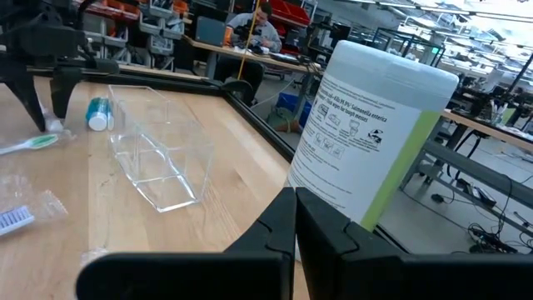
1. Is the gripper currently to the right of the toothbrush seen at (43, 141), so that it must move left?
yes
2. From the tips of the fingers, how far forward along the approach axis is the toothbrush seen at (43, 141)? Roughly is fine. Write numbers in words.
twenty-one centimetres
